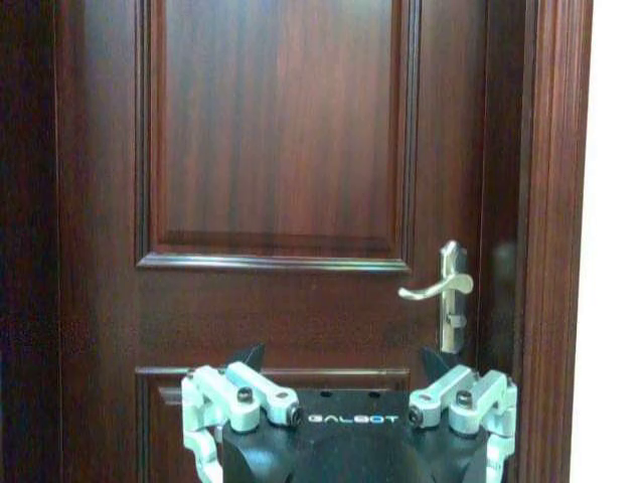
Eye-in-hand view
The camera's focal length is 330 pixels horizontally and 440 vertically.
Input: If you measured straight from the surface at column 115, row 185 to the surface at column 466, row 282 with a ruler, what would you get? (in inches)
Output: 21.5
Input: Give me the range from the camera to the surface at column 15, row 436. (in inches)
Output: 17.2
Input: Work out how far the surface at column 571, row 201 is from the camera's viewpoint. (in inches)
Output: 16.8
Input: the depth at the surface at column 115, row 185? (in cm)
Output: 50.2
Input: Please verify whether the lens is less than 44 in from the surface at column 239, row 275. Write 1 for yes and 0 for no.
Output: 1
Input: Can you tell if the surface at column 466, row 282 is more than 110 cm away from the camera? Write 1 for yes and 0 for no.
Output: 0
